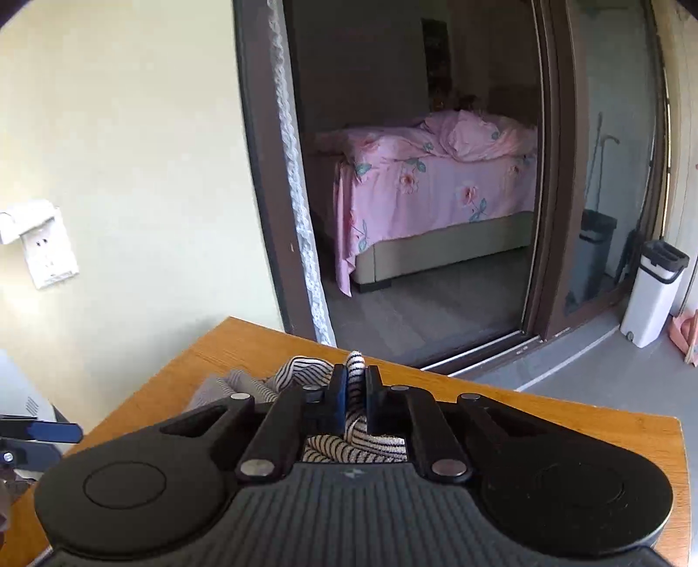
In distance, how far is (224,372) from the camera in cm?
32.4

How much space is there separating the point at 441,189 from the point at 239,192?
1.041 meters

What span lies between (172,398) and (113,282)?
245mm

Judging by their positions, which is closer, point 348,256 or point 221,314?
point 221,314

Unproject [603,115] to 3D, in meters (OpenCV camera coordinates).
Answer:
(1.196, -0.868, 1.021)

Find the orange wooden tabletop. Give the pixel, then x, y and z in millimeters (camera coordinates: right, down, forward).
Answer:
(545, 408), at (170, 97, 239)

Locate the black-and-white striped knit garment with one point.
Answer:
(354, 395)

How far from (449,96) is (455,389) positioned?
11.934ft

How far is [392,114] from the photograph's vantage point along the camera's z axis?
2.840 meters

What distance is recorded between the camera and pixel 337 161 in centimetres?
121.1

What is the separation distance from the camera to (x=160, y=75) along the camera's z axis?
30.4cm

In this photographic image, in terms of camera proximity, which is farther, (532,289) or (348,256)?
(348,256)

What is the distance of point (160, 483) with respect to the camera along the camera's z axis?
4.5 cm

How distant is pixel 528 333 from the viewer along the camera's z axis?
1024mm

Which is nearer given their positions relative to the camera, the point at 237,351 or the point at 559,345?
the point at 237,351

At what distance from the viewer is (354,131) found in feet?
3.888

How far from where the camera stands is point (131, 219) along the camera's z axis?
1.241 feet

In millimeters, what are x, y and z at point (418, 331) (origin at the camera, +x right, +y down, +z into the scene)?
(241, 123, 1176)

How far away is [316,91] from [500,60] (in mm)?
1802
